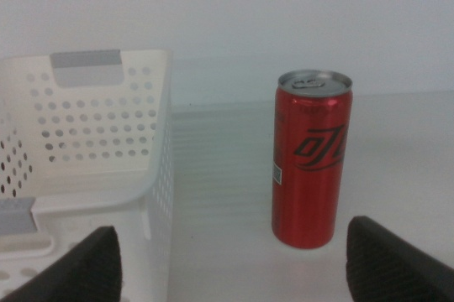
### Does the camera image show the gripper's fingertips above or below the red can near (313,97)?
The gripper's fingertips appear below the red can near (313,97) in the camera image.

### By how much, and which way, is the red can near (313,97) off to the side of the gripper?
Estimate: 5.6 cm right.

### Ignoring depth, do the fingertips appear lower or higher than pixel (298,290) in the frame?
In the frame, the fingertips appear higher than pixel (298,290).

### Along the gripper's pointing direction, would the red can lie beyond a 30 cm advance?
Nope

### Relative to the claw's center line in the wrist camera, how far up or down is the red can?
Should be 1.4 cm up.

